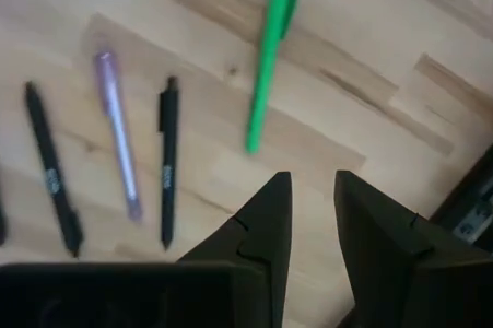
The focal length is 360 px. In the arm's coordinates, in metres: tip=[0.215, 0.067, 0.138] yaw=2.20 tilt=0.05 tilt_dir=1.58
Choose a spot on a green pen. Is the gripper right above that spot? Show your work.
Green pen: at (271, 49)
Where the gripper would land: (293, 74)
Error right in the picture: about -0.015 m
Error up in the picture: about 0.018 m
Picture right, in the arm's axes = (cos(yaw), sin(yaw)) = (cos(2.20), sin(2.20)) = (-0.589, 0.808)
Picture up, in the arm's axes = (-sin(yaw), cos(yaw)) = (-0.808, -0.589)
Move = error right * picture right + error up * picture up = -0.015 * (-0.589, 0.808) + 0.018 * (-0.808, -0.589) = (-0.006, -0.023) m
New position = tip + move = (0.215, 0.067) + (-0.006, -0.023) = (0.209, 0.044) m
Distance to move = sqrt((-0.006)^2 + (-0.023)^2) = 0.024 m
Lined up (within 0.02 m)? 0.024 >= 0.02, so no
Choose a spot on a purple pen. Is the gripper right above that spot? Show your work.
Purple pen: at (118, 131)
Where the gripper would land: (293, 74)
Error right in the picture: about -0.122 m
Error up in the picture: about -0.036 m
Picture right, in the arm's axes = (cos(yaw), sin(yaw)) = (cos(2.20), sin(2.20)) = (-0.589, 0.808)
Picture up, in the arm's axes = (-sin(yaw), cos(yaw)) = (-0.808, -0.589)
Move = error right * picture right + error up * picture up = -0.122 * (-0.589, 0.808) + (-0.036) * (-0.808, -0.589) = (0.101, -0.077) m
New position = tip + move = (0.215, 0.067) + (0.101, -0.077) = (0.316, -0.010) m
Distance to move = sqrt(0.101^2 + (-0.077)^2) = 0.127 m
Lined up (within 0.02 m)? 0.127 >= 0.02, so no
